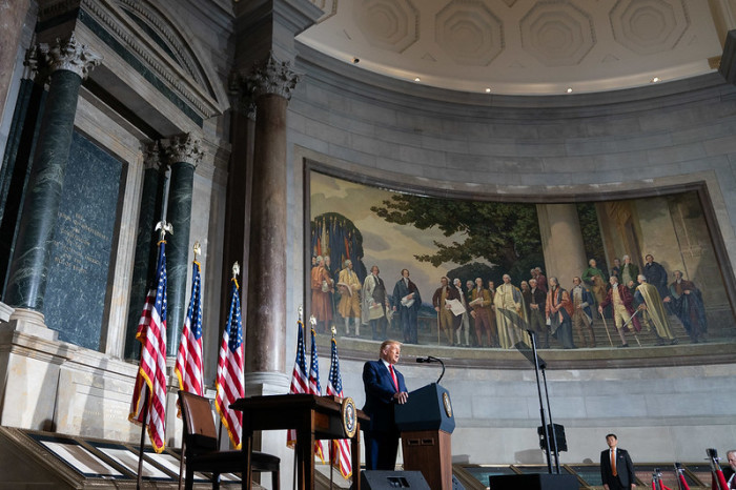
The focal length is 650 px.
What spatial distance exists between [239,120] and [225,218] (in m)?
1.93

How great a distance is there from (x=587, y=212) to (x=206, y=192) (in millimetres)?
8145

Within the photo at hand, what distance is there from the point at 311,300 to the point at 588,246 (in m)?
6.19

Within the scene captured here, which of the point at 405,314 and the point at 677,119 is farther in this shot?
the point at 677,119

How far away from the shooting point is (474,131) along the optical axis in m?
15.0

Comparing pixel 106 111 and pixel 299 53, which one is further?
pixel 299 53

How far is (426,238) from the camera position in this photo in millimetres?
13484

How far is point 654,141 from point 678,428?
643 centimetres

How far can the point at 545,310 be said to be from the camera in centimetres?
1324

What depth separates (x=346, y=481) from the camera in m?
9.27

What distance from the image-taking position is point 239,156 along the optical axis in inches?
444

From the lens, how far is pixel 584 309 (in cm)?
1325

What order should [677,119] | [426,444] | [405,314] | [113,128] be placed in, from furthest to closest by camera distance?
[677,119] > [405,314] > [113,128] > [426,444]

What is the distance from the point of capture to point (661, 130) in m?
14.8

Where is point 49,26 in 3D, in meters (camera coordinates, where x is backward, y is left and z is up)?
(-8.46, 4.13, 2.84)

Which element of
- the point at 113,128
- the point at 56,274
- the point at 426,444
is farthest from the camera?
the point at 113,128

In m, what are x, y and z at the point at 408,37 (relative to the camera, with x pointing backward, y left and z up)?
(-15.16, -0.94, 4.84)

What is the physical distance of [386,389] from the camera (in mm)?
5773

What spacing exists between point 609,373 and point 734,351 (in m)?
2.34

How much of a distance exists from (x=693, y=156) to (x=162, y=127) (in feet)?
36.8

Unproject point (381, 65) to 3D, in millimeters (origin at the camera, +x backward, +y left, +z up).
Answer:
(-14766, -298, 4066)

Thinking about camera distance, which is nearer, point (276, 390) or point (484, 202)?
point (276, 390)

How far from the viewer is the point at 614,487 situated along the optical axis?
966 cm
